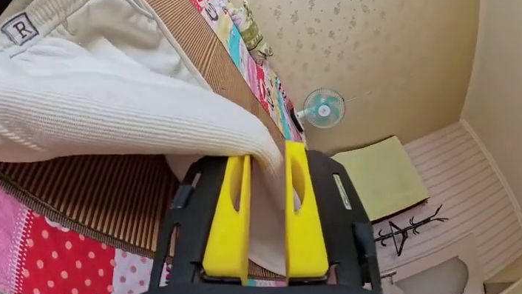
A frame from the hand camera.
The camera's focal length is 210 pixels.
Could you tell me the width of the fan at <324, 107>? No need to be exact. 40 cm
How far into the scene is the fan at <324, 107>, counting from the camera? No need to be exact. 202 cm
